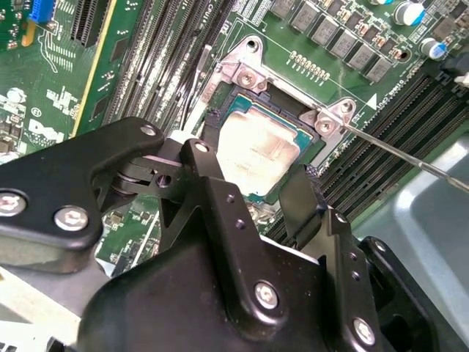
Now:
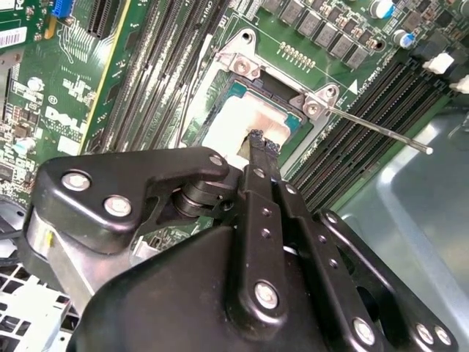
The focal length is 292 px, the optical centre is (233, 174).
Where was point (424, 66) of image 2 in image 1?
[457, 80]
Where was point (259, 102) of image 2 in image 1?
[265, 118]
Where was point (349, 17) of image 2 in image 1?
[370, 24]
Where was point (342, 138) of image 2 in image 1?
[357, 157]
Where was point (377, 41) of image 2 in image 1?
[401, 51]
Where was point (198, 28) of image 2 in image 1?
[196, 35]
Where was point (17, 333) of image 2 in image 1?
out of view
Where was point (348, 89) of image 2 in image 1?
[366, 103]
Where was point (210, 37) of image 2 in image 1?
[210, 45]
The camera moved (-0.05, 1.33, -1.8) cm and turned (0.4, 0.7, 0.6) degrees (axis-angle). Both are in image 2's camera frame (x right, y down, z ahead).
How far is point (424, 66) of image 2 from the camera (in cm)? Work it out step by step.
In image 1: (457, 80)
Lens distortion: small
Without the rotation = (457, 80) rotated by (-0.4, -0.7, -0.6) degrees = (450, 81)
Disparity in x = 450 - 424 = 26 px
Pixels from centre = 450 - 233 = 217 px
Depth = (focal length × move right - pixels from centre × move ahead) / disparity = (292 × (-0.05) - 217 × (-1.8)) / 26 = (-14.6 - (-390.6)) / 26 = 376 / 26 = 14.5 cm
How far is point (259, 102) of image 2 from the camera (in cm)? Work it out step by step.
In image 1: (265, 118)
Lens distortion: small
Without the rotation = (265, 118) rotated by (-0.4, -0.7, -0.6) degrees = (261, 120)
Disparity in y = 120 - 102 = 18 px
Pixels from centre = 120 - 174 = -54 px
Depth = (focal length × move down - pixels from centre × move ahead) / disparity = (292 × 1.33 - (-54) × (-1.8)) / 18 = (388.36 - 97.2) / 18 = 291.16 / 18 = 16.2 cm
